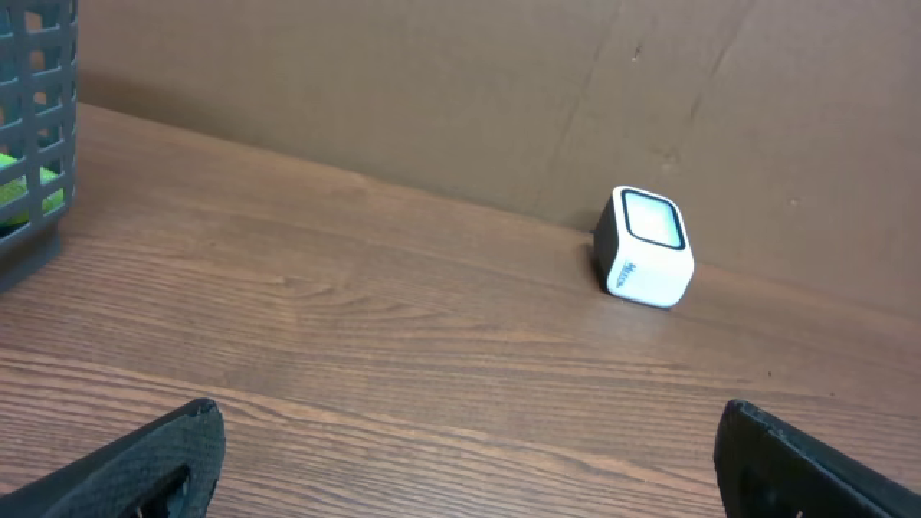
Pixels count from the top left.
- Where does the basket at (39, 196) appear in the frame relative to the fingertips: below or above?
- above
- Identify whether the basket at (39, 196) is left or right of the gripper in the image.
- left
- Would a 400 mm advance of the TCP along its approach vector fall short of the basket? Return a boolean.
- false
